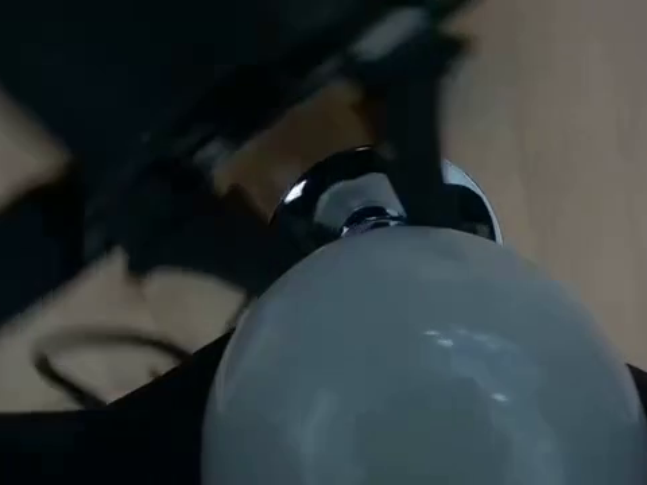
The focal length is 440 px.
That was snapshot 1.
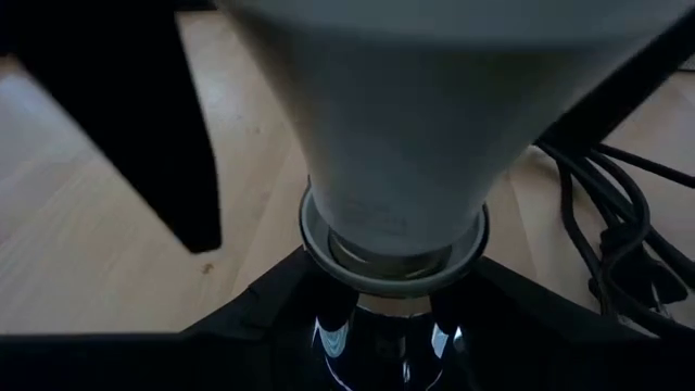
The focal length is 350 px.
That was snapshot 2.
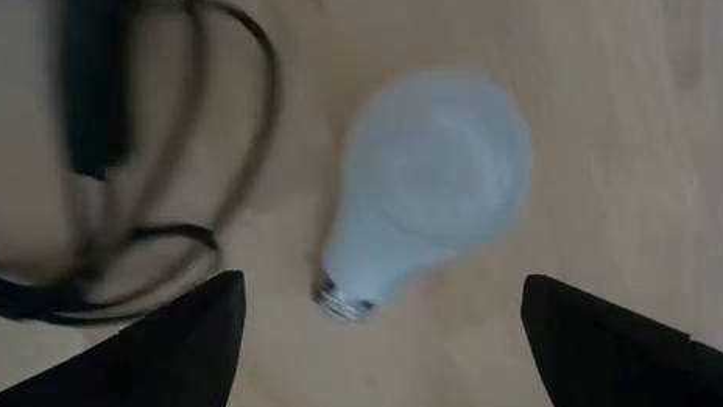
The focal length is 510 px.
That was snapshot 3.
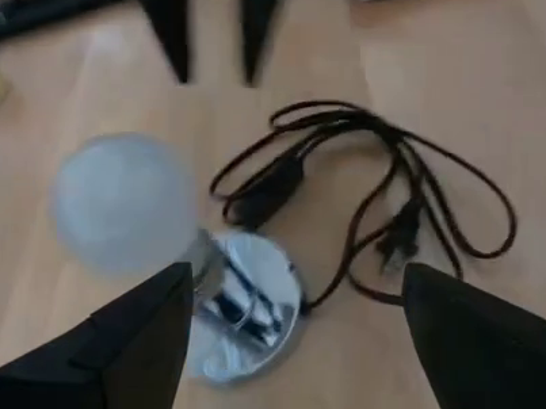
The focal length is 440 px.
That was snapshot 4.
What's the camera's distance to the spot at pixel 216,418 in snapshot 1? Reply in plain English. From the lens, the spot at pixel 216,418 in snapshot 1 is about 6.4cm away.
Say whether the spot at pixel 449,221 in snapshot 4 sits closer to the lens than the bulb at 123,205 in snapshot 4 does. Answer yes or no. No.
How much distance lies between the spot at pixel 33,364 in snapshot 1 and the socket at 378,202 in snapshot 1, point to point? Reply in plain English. The spot at pixel 33,364 in snapshot 1 and the socket at 378,202 in snapshot 1 sit about 17.7cm from each other.
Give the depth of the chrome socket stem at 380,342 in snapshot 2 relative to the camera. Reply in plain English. From where the picture was taken, the chrome socket stem at 380,342 in snapshot 2 is about 9.8cm away.
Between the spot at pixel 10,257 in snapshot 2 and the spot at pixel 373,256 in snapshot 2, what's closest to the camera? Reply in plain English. Comparing the spot at pixel 10,257 in snapshot 2 and the spot at pixel 373,256 in snapshot 2, the smaller distance from the camera belongs to the spot at pixel 373,256 in snapshot 2.
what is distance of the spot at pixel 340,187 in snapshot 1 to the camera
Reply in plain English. The photo places the spot at pixel 340,187 in snapshot 1 at a depth of 15.9cm.
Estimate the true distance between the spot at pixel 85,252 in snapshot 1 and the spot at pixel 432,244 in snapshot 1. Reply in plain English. The direct distance between the spot at pixel 85,252 in snapshot 1 and the spot at pixel 432,244 in snapshot 1 works out to 9.9cm.
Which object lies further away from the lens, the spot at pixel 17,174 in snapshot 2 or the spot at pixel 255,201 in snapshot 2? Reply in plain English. Given the spot at pixel 17,174 in snapshot 2 and the spot at pixel 255,201 in snapshot 2, the farther one from the lens is the spot at pixel 17,174 in snapshot 2.
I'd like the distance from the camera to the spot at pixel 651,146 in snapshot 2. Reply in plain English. The distance between the lens and the spot at pixel 651,146 in snapshot 2 is 20.1cm.
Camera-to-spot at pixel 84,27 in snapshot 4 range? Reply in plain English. The camera is separated from the spot at pixel 84,27 in snapshot 4 by 51.7cm.
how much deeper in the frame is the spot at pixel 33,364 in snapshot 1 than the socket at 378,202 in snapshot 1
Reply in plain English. The distance from the camera to the spot at pixel 33,364 in snapshot 1 exceeds that to the socket at 378,202 in snapshot 1 by 5.3cm.
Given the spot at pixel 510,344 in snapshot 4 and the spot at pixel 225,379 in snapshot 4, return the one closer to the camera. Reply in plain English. Looking at the spot at pixel 510,344 in snapshot 4 and the spot at pixel 225,379 in snapshot 4, the camera sits closer to the spot at pixel 510,344 in snapshot 4.
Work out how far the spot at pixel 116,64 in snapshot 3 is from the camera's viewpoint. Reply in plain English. The spot at pixel 116,64 in snapshot 3 lies at roughly 16.2cm from the camera.
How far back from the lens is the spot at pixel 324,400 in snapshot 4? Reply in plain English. The spot at pixel 324,400 in snapshot 4 sits 24.3cm from the camera.
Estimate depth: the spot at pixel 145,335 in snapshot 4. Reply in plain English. The depth at the spot at pixel 145,335 in snapshot 4 is 7.2cm.
